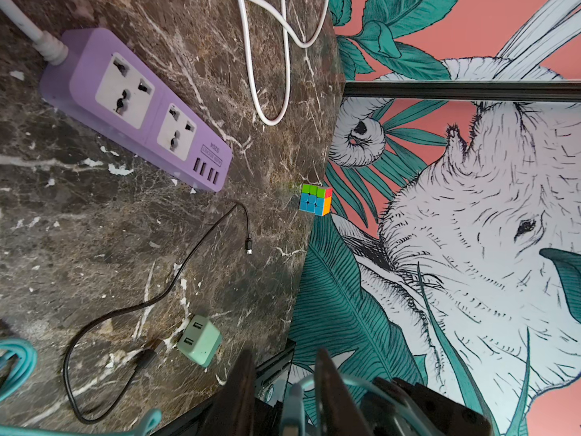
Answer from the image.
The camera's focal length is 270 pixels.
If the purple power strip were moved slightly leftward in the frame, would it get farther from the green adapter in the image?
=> yes
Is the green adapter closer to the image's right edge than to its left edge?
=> no
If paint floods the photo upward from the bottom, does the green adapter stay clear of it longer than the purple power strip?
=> no
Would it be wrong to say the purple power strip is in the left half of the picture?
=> no
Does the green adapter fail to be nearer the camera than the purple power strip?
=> yes
